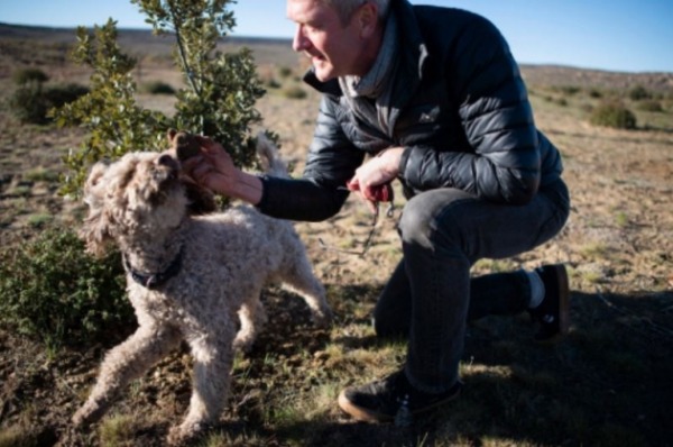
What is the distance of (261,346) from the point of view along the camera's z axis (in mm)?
3582

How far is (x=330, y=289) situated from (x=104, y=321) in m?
1.90

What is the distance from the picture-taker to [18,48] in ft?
71.6

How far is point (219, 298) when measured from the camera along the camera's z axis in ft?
9.27

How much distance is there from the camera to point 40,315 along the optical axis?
3.29 metres

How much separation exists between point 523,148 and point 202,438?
7.46ft

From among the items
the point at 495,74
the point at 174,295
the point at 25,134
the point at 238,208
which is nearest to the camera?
the point at 495,74

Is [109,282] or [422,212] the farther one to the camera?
[109,282]

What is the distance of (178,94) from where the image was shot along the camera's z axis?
3473mm

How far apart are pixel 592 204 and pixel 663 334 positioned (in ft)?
12.6

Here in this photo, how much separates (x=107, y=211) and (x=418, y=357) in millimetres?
1849

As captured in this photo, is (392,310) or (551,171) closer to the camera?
(551,171)

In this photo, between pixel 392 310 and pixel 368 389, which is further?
pixel 392 310

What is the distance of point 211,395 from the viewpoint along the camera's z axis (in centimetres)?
267

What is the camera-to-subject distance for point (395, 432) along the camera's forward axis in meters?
2.73

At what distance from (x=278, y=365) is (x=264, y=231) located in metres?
0.93

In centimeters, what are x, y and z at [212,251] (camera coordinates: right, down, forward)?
(-75, 17, 288)

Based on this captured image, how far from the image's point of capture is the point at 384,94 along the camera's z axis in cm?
252

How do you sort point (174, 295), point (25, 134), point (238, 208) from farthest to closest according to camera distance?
point (25, 134) > point (238, 208) > point (174, 295)

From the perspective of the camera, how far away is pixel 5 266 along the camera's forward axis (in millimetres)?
3557

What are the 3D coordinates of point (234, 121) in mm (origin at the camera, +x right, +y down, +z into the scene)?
(-732, -732, 3453)

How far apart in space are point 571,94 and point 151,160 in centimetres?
3503

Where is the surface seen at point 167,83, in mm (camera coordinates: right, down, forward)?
(-7735, -6398, 21938)
